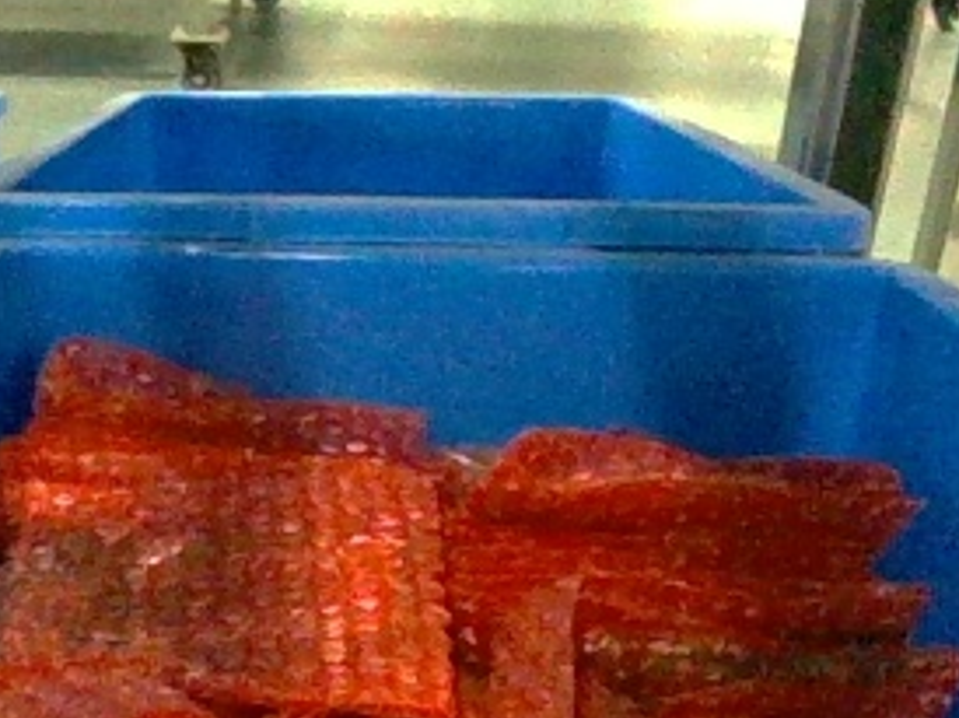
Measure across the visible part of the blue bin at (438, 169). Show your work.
Actual span ≈ 35.8 cm
Edges: (12, 164), (796, 175)
Span in pixels = √((796 - 12)² + (175 - 164)²) = 784 px
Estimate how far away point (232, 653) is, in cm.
37.6
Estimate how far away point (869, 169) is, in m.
0.791
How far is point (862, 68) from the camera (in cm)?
76.7
